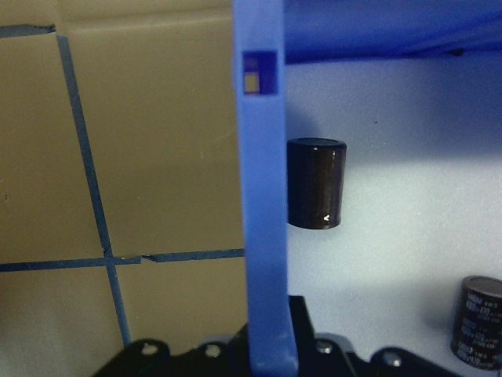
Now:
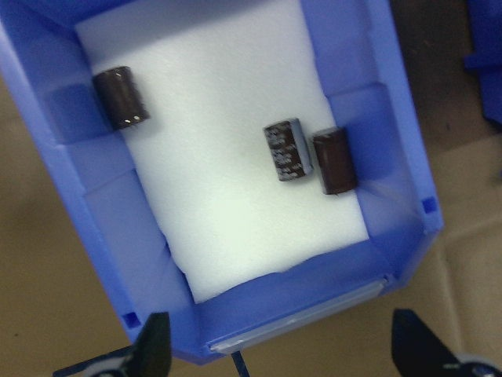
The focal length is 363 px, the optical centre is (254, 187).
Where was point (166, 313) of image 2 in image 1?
on the gripper
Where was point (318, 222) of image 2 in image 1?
out of view
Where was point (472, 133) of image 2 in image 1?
out of view
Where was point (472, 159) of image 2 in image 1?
out of view
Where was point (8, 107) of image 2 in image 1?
out of view
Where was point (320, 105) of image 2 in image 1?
out of view
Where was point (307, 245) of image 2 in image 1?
out of view
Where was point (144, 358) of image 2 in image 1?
on the gripper
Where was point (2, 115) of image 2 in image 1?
out of view
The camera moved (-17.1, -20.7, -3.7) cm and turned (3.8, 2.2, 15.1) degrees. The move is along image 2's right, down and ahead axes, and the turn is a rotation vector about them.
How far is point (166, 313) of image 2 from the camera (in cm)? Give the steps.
Match in image 1: it moves with the camera, so can't triangulate
Estimated depth ≈ 14.3 cm
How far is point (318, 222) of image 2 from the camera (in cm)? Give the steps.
Match in image 1: out of view, so can't triangulate
Estimated depth ≈ 33.7 cm
